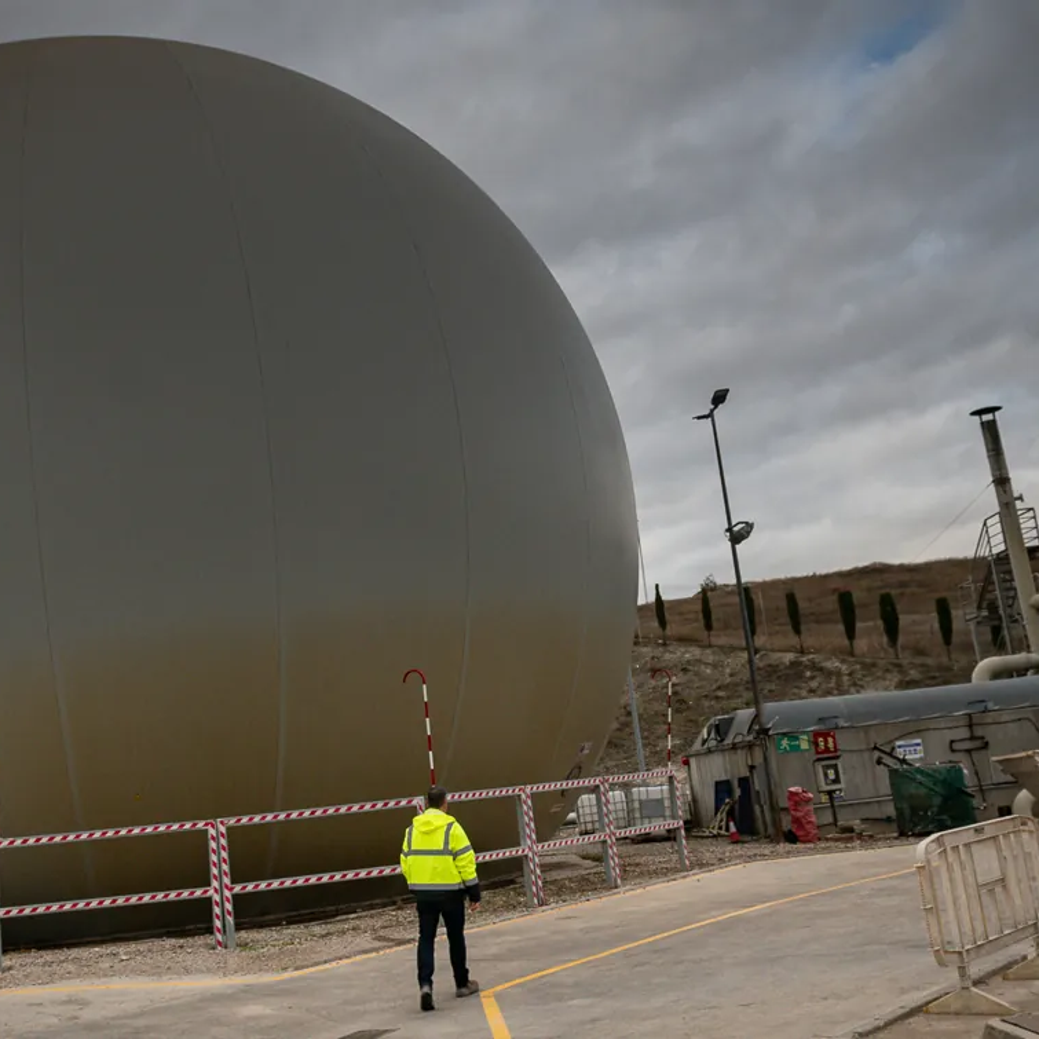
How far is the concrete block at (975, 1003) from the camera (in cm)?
535.9
